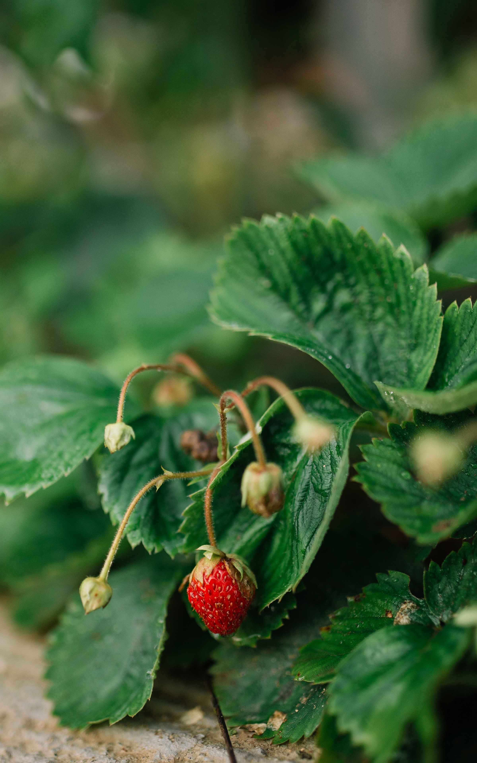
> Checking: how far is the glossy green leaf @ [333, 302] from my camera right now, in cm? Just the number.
21.3
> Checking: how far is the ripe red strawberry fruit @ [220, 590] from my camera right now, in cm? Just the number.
18.0
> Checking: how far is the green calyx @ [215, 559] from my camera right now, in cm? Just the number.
18.2
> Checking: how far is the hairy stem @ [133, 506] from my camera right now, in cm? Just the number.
18.7
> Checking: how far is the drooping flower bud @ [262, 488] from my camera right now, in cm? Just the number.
17.5
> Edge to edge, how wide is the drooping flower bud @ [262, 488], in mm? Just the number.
9
